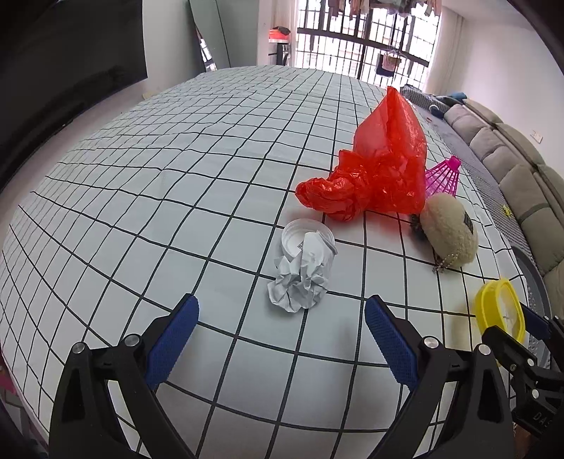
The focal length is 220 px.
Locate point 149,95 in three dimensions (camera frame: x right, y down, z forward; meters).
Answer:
(-1.010, -1.064, 1.145)

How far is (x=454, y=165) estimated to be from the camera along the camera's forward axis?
0.169 m

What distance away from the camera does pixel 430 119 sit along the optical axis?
62.93 inches

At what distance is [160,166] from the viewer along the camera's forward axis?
229 mm

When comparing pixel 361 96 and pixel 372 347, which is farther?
pixel 361 96

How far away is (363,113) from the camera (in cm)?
39.6

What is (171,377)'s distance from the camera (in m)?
0.100

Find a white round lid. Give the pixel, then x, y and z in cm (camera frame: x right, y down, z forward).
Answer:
(306, 236), at (1.5, 0.0, 13.3)

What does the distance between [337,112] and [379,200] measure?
1.004ft

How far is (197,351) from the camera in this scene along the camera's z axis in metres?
0.114

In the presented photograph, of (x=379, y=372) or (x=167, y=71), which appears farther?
(x=167, y=71)

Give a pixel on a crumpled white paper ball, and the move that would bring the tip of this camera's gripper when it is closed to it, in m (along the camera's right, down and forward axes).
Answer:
(300, 279), offset (0.010, -0.009, -0.004)

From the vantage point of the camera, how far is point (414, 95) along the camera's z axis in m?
1.835

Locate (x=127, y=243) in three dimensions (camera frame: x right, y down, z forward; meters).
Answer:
(-0.139, 0.006, 0.157)

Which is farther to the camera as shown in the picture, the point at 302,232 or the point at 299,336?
the point at 302,232

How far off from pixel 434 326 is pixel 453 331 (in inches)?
0.97

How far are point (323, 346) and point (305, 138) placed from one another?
0.869ft

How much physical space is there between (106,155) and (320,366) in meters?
0.416

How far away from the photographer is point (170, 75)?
48.64 inches
